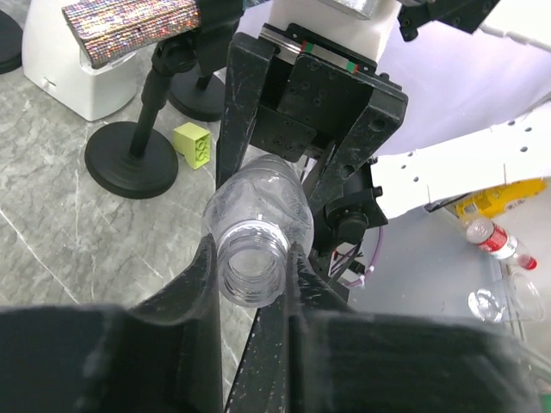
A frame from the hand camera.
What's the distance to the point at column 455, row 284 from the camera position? Approximately 64.8 centimetres.
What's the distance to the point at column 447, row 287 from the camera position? Approximately 63.1 centimetres.
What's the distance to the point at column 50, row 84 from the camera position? Approximately 39.8 centimetres.
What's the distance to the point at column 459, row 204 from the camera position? Approximately 79.5 centimetres.
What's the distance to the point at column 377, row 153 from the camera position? Approximately 71.7 centimetres.
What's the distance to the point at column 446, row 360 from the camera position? Approximately 3.1 centimetres.
